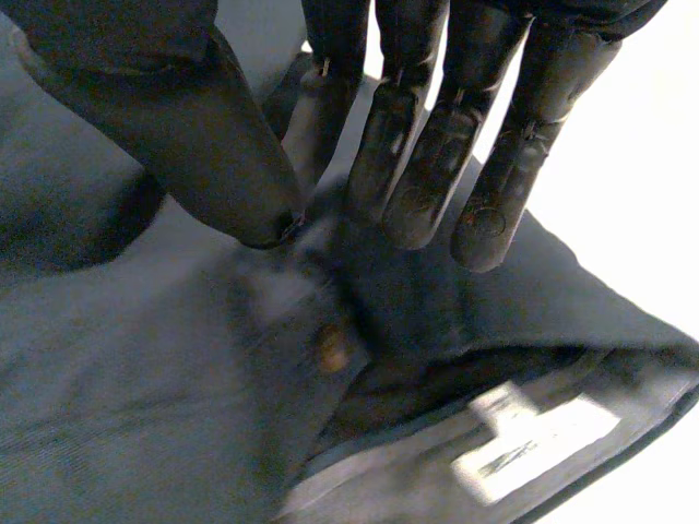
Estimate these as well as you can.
the white label at <535, 442> camera depth = 159 mm
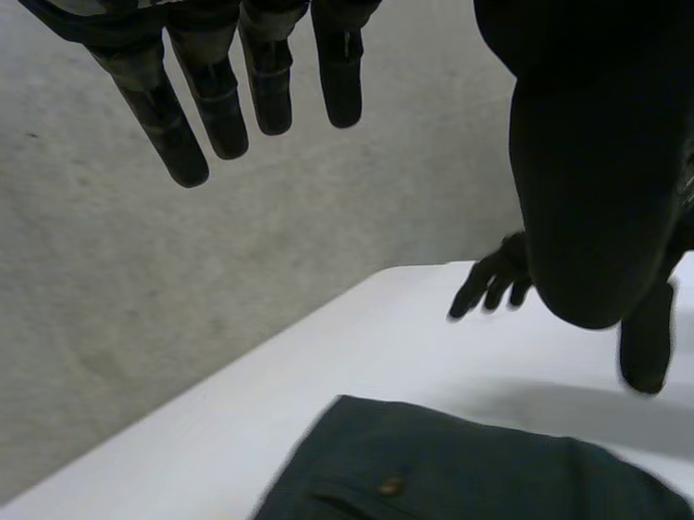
the spot at <75, 231> camera depth = 589 mm
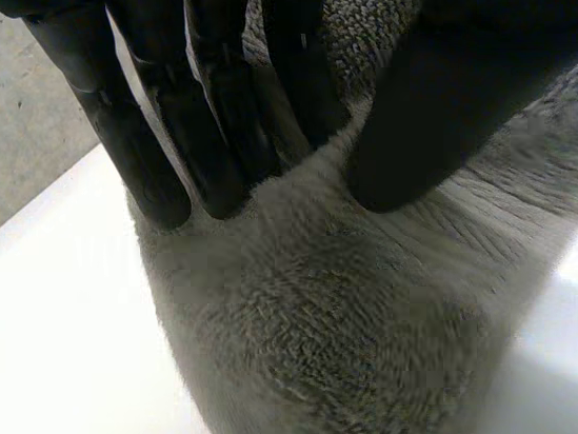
the spot at <68, 115> camera depth = 559 mm
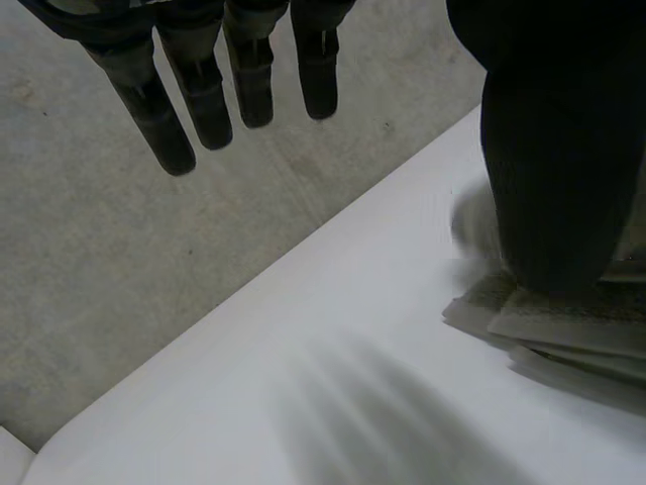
the spot at <297, 398> camera depth = 328 mm
